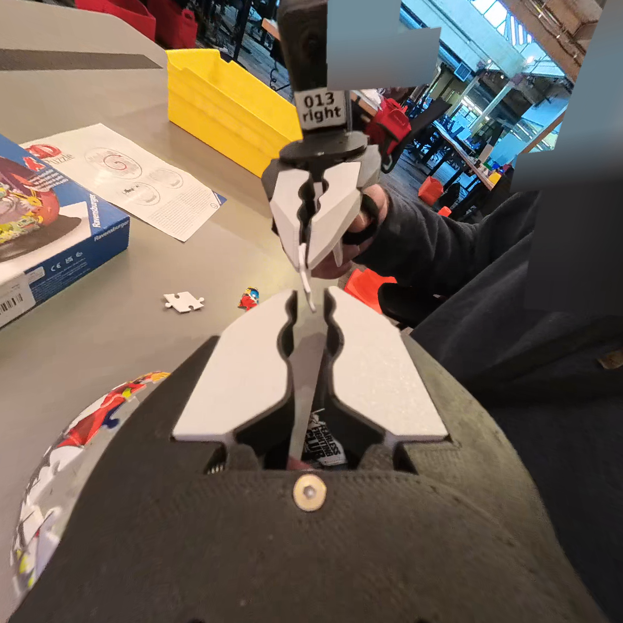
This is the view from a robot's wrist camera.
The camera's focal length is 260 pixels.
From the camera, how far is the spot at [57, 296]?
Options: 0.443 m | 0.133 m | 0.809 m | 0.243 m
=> 0.243 m
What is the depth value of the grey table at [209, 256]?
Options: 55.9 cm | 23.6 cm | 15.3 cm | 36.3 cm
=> 36.3 cm
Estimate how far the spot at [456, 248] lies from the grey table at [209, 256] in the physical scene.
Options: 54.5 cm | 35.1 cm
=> 35.1 cm
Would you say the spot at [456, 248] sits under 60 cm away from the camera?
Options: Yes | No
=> Yes
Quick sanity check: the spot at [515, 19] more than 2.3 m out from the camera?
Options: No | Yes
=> Yes
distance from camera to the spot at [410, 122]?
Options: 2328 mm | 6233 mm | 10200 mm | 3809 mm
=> 2328 mm
